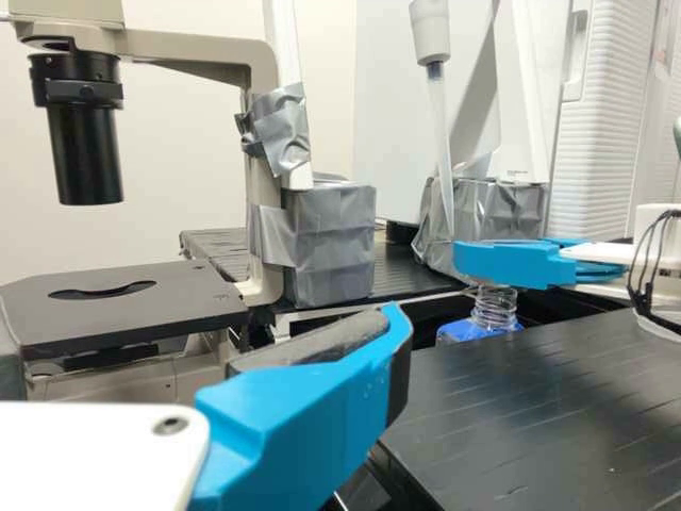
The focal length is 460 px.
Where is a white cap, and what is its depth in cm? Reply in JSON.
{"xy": [429, 15], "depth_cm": 42.1}
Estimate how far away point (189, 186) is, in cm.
110.7
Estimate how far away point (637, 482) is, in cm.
20.9
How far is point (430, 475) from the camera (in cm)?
21.3
